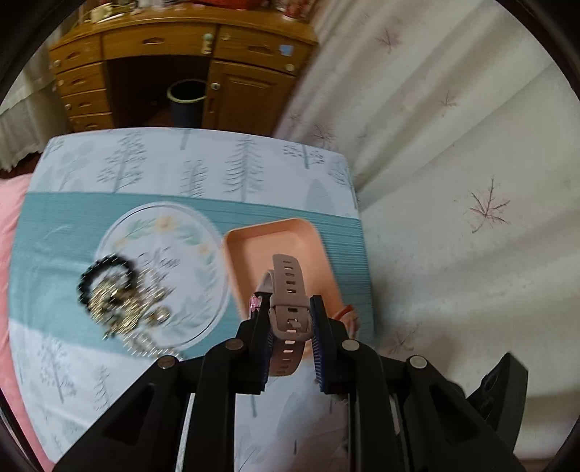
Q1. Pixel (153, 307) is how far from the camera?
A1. Depth: 24.1 centimetres.

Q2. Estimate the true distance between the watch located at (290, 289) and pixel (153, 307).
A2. Estimated: 22.8 centimetres.

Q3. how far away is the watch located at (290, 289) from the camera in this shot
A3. 10.6 centimetres, roughly.

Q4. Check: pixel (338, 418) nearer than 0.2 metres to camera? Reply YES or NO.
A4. NO

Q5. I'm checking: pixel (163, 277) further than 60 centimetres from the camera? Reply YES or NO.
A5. NO

